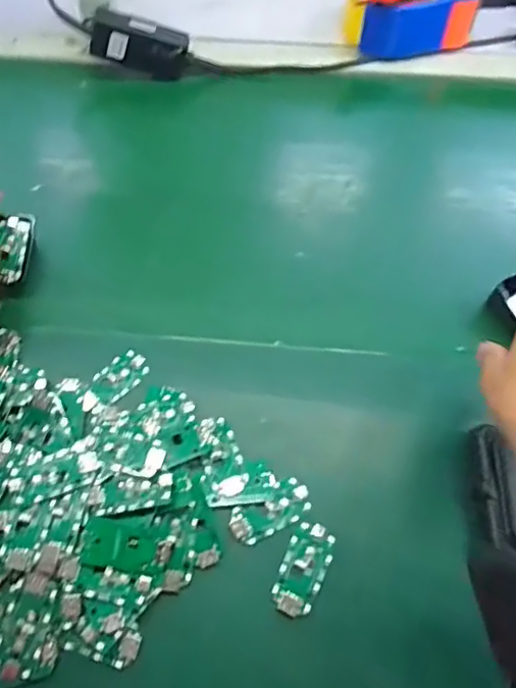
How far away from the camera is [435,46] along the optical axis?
2.392 ft

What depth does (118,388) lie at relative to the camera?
479 mm

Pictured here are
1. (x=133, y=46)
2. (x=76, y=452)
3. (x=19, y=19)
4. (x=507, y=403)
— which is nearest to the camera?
(x=507, y=403)

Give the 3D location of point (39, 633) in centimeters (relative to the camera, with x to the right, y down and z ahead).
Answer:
(-15.1, 19.6, 38.6)

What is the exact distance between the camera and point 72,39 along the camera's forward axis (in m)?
0.711

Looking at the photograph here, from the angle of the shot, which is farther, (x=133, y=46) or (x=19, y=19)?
(x=19, y=19)

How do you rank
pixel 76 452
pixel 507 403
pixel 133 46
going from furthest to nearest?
1. pixel 133 46
2. pixel 76 452
3. pixel 507 403

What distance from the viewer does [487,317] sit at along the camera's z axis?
21.95 inches

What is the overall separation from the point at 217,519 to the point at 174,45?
54.0cm

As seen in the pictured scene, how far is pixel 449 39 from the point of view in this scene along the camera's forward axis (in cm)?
72.5

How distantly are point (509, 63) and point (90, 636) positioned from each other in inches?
31.80

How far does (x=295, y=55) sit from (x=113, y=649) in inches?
26.79

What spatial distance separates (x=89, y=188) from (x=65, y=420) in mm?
386

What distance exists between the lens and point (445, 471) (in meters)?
0.518

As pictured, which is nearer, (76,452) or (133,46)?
(76,452)

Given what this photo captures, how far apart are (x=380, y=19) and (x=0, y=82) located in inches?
18.74

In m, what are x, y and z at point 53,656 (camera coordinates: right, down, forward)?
(-0.142, 0.213, 0.389)

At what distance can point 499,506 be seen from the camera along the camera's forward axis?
0.452 meters

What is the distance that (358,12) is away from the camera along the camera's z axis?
703mm

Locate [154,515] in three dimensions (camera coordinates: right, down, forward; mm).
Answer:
(-80, 127, 428)

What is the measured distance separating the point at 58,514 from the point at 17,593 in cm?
5.7

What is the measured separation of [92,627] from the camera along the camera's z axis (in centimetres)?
39.6

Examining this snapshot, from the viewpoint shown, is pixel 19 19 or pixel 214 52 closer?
pixel 214 52
